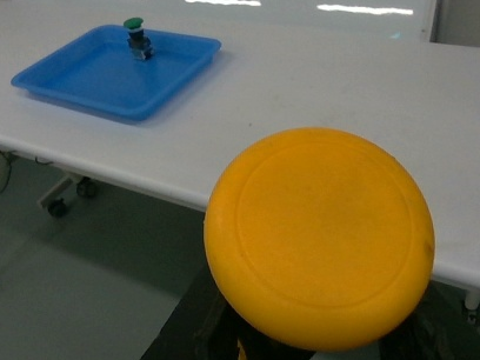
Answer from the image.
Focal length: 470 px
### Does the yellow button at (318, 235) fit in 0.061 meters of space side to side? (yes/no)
yes

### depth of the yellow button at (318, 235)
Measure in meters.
The camera is 0.073 meters from the yellow button at (318, 235).

